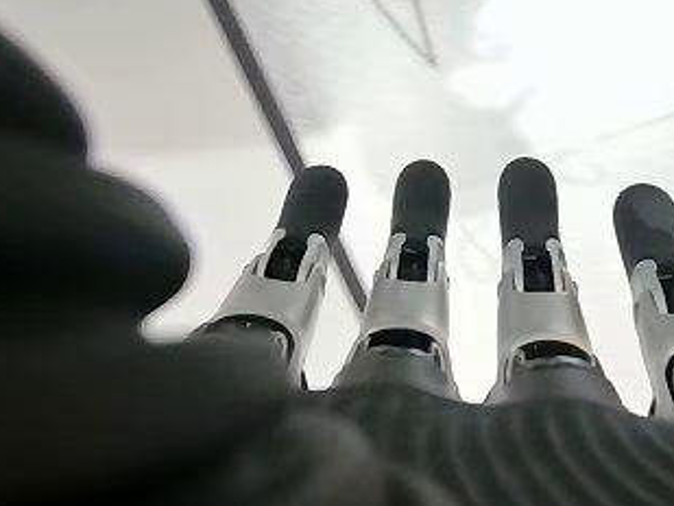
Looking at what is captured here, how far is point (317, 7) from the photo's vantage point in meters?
0.548

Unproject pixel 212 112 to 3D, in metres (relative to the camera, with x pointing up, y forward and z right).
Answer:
(0.102, 0.472, -0.088)

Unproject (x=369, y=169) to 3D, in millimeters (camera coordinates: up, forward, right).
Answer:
(79, 604, 32)

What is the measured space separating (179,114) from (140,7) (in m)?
0.074

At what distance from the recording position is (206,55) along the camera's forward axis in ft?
1.556

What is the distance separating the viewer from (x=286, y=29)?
0.563 meters

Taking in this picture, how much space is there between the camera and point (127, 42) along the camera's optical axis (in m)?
0.424

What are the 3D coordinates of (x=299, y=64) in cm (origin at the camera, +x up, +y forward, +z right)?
(16.9, 57.5, -3.2)

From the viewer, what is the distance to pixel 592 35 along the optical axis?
497 millimetres

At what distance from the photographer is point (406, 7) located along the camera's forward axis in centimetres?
52.9

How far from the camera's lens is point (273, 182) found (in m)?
0.514

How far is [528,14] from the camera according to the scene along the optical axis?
50.4 centimetres

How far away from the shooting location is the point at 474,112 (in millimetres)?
554
